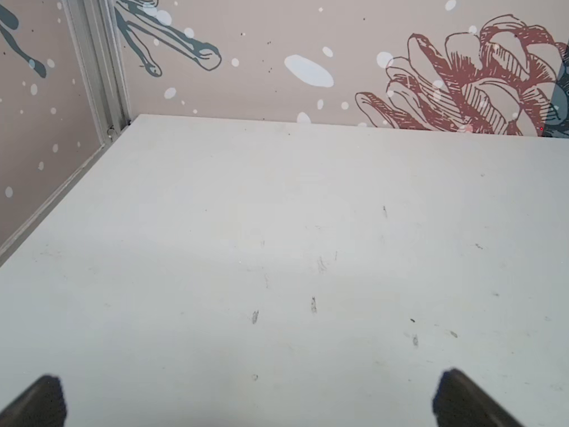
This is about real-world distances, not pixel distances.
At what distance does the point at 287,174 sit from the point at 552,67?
32.8cm

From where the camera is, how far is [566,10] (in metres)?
0.417

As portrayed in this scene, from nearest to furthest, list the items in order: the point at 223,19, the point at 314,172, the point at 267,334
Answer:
the point at 267,334, the point at 314,172, the point at 223,19

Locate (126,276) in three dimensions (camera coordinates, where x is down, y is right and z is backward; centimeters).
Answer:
(4.3, -11.7, -27.3)

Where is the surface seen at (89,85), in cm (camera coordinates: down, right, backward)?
(-15.4, -25.1, -45.0)

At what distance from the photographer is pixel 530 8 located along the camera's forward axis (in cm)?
41.8

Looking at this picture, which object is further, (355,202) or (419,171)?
(419,171)

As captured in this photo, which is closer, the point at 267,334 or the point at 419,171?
the point at 267,334

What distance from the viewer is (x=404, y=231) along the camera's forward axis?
320 mm

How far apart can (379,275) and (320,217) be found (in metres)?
0.070

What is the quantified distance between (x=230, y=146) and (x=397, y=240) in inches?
7.87

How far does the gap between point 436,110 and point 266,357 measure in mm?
373

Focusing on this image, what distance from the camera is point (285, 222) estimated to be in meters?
0.323

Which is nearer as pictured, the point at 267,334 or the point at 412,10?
the point at 267,334

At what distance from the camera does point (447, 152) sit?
1.357 ft

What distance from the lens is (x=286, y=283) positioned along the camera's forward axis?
275 mm

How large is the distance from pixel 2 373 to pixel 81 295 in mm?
60

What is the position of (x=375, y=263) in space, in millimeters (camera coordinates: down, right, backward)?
(33, 66, -293)

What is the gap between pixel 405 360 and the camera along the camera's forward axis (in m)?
0.237

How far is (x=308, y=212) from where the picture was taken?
0.334 meters

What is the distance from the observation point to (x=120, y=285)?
0.267m

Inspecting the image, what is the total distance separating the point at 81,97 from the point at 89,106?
0.069 feet

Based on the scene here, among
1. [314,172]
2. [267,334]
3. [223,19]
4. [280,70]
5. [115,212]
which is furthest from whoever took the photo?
[280,70]
